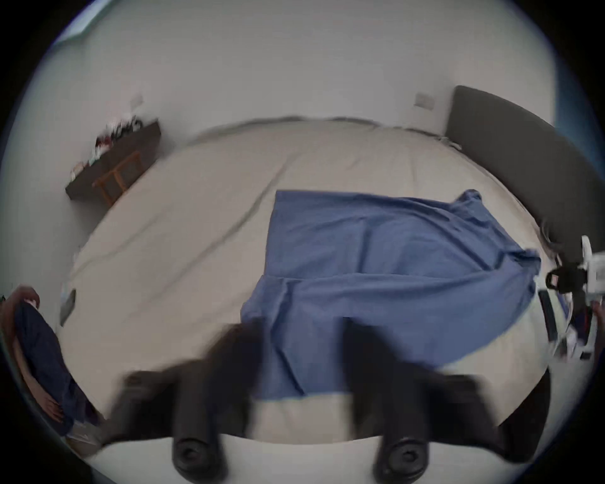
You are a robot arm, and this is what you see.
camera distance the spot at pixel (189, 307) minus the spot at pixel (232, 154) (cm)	-38.7
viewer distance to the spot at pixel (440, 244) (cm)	30.0
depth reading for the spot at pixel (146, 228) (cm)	35.1
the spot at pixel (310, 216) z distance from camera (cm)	35.2
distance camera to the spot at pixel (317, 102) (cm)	91.5
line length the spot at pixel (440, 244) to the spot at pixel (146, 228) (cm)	69.7
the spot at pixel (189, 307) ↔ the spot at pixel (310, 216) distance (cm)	27.2
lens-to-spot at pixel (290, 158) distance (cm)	55.2
